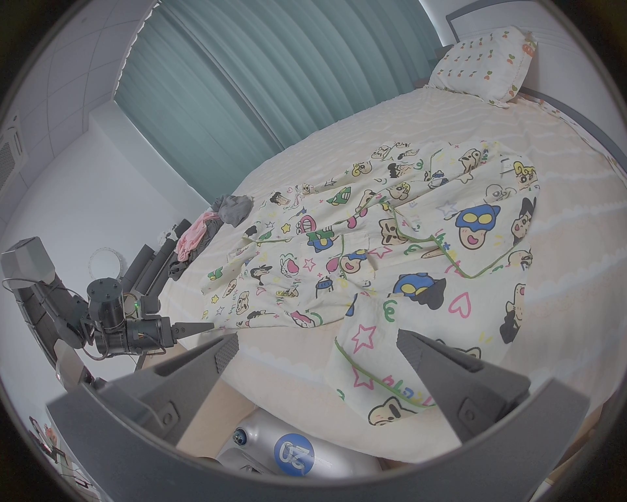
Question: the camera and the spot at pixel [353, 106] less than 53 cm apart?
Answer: no

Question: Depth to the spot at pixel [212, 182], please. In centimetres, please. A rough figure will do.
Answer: approx. 206 cm

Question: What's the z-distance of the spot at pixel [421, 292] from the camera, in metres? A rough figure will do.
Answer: approx. 0.14 m

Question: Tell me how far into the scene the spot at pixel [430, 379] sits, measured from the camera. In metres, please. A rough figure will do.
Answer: approx. 0.06 m

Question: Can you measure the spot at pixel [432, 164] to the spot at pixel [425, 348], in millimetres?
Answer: approx. 282 mm

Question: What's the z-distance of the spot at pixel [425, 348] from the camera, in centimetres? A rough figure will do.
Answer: approx. 6 cm

